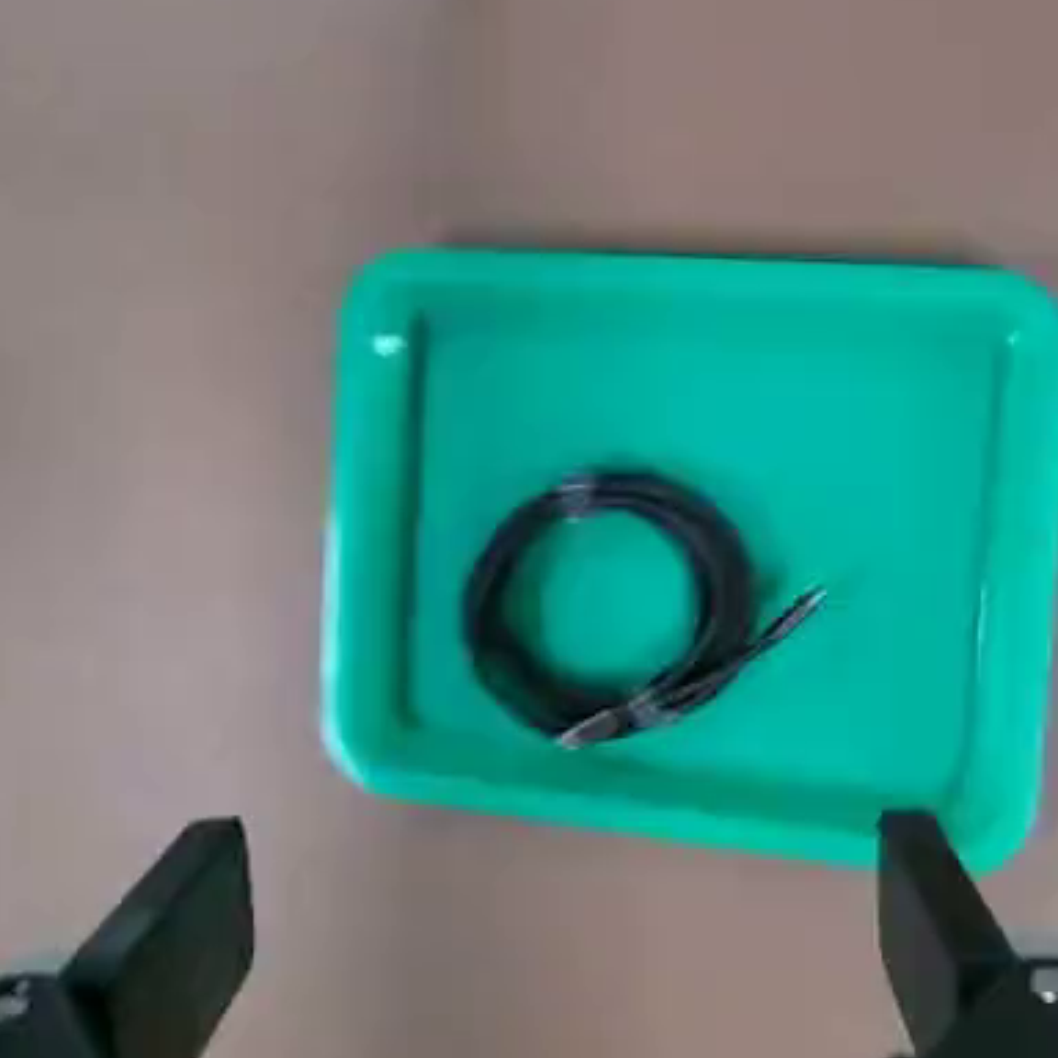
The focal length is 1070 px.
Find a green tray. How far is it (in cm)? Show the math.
Position in the image: (869, 414)
Edge pixels: (327, 532), (1056, 574)
Span in the image = √((1056 - 327)² + (574 - 532)²) = 730 px
True span ≈ 33.6 cm
Distance from the camera = focal length · true span / span in the image = 1070 · 33.6 / 730 = 49.2 cm
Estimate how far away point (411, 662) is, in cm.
54.2
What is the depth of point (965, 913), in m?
0.111
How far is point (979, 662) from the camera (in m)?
0.478
